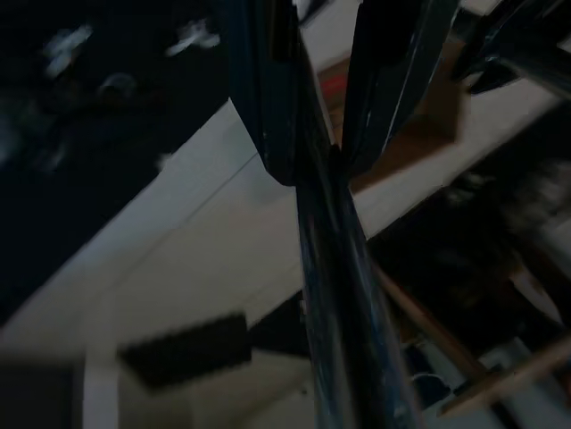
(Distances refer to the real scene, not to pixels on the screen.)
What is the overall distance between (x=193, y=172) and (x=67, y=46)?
13.96 inches

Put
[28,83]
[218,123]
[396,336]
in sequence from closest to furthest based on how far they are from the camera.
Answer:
[396,336] < [28,83] < [218,123]

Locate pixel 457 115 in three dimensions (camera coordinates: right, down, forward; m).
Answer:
(0.416, -0.250, 0.856)

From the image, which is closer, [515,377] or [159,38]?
[159,38]

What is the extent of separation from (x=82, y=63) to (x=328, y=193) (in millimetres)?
698

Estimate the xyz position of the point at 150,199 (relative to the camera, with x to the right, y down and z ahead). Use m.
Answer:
(-0.334, -0.047, 0.872)

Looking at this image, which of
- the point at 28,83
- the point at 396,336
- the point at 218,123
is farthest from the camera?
the point at 218,123

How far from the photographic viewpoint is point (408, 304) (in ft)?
3.76

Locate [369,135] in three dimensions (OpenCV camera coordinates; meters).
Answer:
(0.020, -0.020, 0.085)

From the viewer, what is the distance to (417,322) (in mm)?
1120

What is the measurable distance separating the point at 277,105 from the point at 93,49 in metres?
0.69

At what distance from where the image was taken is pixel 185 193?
0.90m

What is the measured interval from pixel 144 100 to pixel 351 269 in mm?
718

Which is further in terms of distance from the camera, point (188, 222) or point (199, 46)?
point (188, 222)

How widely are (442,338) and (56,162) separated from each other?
1119 millimetres

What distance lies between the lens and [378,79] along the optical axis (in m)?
0.07

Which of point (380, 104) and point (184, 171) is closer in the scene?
point (380, 104)

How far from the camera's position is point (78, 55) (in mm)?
606

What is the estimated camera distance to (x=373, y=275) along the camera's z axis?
8.2 centimetres

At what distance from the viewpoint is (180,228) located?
971mm

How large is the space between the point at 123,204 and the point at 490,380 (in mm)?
1071

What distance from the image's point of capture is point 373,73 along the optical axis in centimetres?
6.9

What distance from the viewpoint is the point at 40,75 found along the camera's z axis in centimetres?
60.3
